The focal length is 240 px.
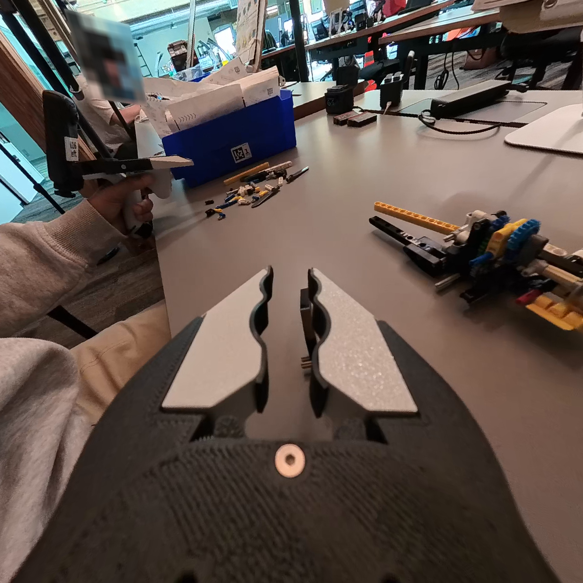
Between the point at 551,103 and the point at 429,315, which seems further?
the point at 551,103

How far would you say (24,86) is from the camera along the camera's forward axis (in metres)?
1.193

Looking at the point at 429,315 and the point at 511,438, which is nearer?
the point at 511,438

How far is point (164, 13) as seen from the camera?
452.7 cm

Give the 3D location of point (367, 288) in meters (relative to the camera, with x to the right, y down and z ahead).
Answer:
(0.072, -0.003, 0.231)

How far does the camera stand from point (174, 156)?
38.9cm

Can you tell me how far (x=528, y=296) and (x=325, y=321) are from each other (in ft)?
0.533

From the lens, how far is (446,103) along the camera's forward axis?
1.583 ft

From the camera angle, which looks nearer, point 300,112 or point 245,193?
point 245,193

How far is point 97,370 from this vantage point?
0.277m

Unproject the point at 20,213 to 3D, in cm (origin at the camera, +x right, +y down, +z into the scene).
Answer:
(-397.2, -114.0, 358.1)

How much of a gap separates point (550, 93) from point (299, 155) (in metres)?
0.469

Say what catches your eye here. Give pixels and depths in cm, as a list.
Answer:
- black beam [305, 310]: 19.4 cm
- part-built model [492, 249]: 17.6 cm

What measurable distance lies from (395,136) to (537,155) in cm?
23.2

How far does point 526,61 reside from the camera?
5.531 feet

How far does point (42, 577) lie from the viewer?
3.9cm

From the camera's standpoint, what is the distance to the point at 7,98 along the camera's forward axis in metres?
1.194

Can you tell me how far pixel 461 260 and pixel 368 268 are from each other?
78 millimetres
